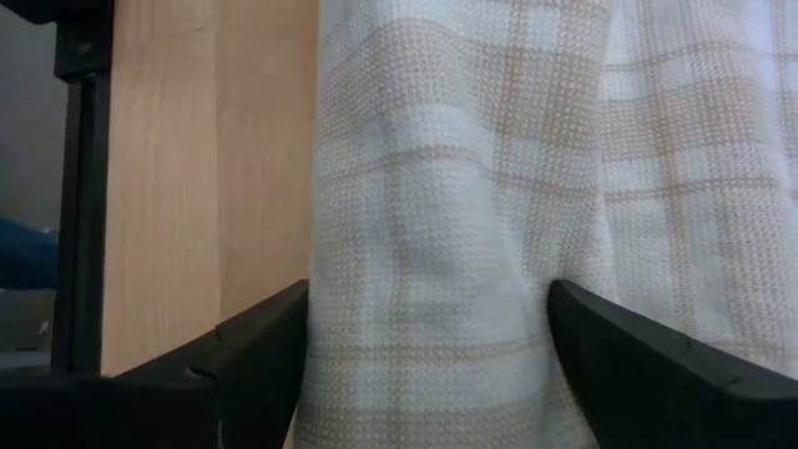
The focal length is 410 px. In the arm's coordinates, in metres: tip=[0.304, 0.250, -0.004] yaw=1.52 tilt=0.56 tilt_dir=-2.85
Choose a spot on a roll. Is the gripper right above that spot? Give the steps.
Roll: at (429, 250)
Where the gripper would land: (438, 295)
Gap right in the image ≈ 0.001 m
Gap up in the image ≈ 0.009 m
Image right, in the arm's axes = (cos(yaw), sin(yaw)) = (cos(1.52), sin(1.52)) = (0.051, 0.999)
Image up, in the arm's axes = (-sin(yaw), cos(yaw)) = (-0.999, 0.051)
Move = gap right × image right + gap up × image up = 0.001 × (0.051, 0.999) + 0.009 × (-0.999, 0.051) = (-0.009, 0.001) m
New position = tip + move = (0.304, 0.250) + (-0.009, 0.001) = (0.295, 0.251) m
Distance to move = √((-0.009)² + 0.001²) = 0.009 m
Lined up (within 0.02 m)? 0.009 < 0.02, so yes
